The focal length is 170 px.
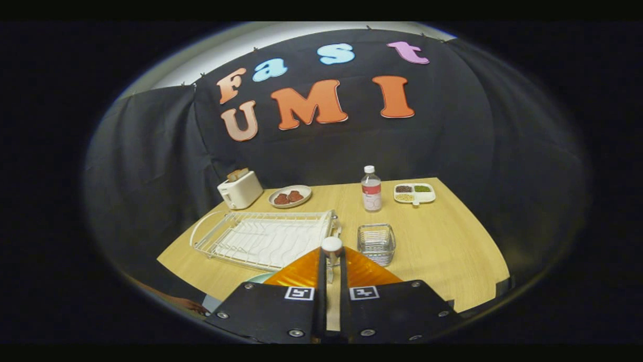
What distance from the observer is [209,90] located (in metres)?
0.745

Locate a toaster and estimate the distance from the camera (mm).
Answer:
(240,189), 698 mm

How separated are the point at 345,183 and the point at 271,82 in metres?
0.672

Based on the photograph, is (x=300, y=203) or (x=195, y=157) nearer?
(x=300, y=203)

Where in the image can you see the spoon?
(331,245)

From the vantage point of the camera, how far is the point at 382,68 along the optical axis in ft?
1.735

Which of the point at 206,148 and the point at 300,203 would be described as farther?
the point at 206,148

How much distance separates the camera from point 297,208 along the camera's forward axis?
66.8cm

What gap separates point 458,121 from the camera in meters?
0.537

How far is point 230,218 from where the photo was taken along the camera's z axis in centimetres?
65.2

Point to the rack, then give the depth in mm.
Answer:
[265,238], 506 mm

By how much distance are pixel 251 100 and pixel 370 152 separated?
0.649 m

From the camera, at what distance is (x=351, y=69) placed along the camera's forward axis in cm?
56.4

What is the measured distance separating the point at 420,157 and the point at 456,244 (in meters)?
0.483

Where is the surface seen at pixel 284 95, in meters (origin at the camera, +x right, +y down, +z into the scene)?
(-0.169, -0.451, 0.687)

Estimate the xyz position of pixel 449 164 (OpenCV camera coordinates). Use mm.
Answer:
(594, -100, 641)

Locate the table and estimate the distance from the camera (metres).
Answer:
(460, 246), 0.302 metres

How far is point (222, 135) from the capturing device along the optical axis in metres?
0.880

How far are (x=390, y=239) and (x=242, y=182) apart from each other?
643 mm

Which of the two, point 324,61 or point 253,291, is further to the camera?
point 324,61

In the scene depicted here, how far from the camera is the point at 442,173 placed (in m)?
0.672

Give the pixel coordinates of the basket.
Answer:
(376, 242)

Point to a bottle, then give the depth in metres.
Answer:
[371,188], 0.501 metres
